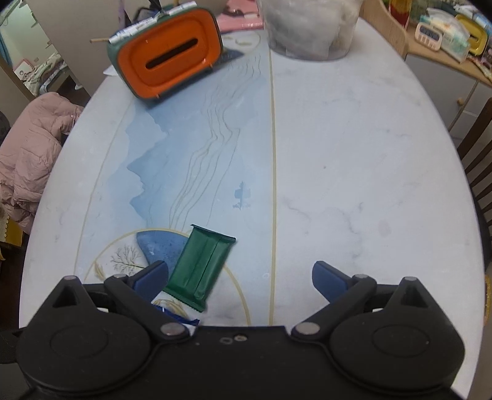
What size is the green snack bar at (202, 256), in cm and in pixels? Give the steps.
Real size ≈ 8.6 cm
Opposite edges: (182, 302), (214, 231)
Apparent size = √((214 − 182)² + (302 − 231)²) = 78 px
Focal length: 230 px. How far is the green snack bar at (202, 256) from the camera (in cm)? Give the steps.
Depth = focal length × real size / apparent size = 230 × 8.6 / 78 = 25.4 cm
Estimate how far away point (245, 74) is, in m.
0.38
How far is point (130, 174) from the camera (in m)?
0.32
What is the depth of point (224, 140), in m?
0.32
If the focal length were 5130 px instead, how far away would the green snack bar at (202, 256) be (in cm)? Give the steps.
Depth = focal length × real size / apparent size = 5130 × 8.6 / 78 = 565.6 cm
